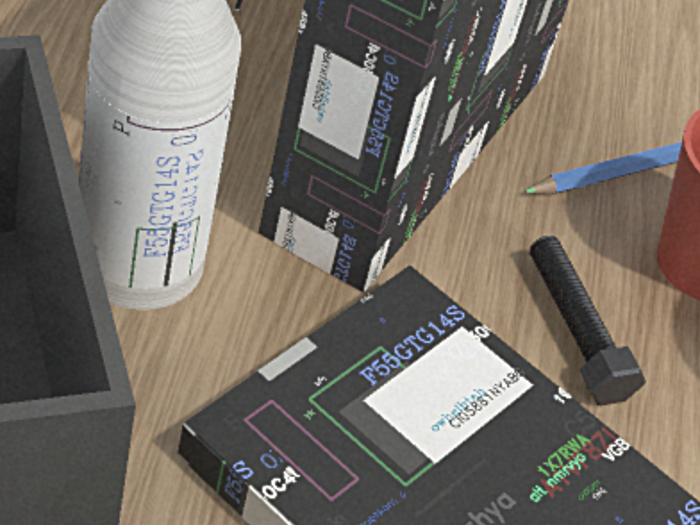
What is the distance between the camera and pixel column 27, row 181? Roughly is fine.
78 centimetres
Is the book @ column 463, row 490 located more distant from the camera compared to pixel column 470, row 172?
no
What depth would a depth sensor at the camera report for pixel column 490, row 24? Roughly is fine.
81 centimetres
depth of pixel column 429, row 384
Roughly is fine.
79 centimetres
